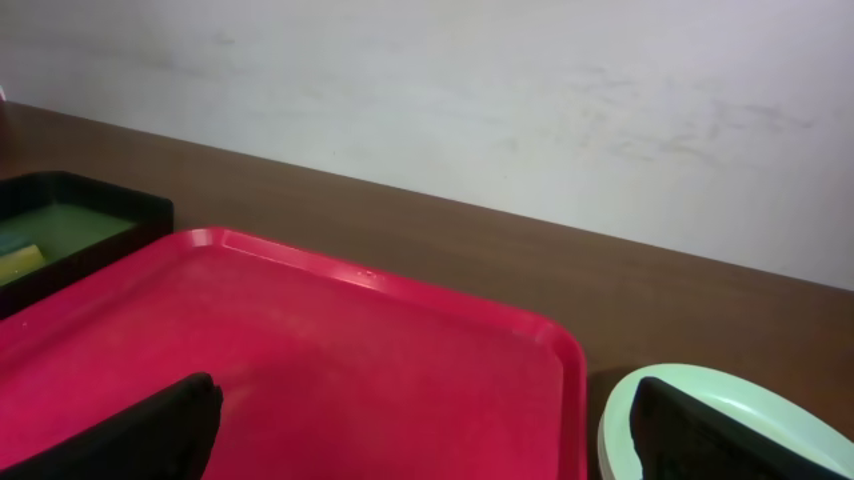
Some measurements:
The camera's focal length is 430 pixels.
In the wrist view, how should the gripper be shifted to sit in line with the white plate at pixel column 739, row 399?
A. right by 22.8 cm, up by 16.4 cm
B. right by 22.8 cm, down by 16.4 cm
C. left by 22.8 cm, up by 16.4 cm
D. left by 22.8 cm, down by 16.4 cm
B.
Teleop check — nudging the hand 10 cm forward, would it still be short of the white plate?
A. No
B. Yes
B.
How far sideways must you move the gripper to be aligned with the red tray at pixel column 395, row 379?
A. left by 2.2 cm
B. right by 2.2 cm
A.
How far does the hand need to go straight ahead to be even with the red tray?
A. 17.7 cm
B. 11.5 cm
A.
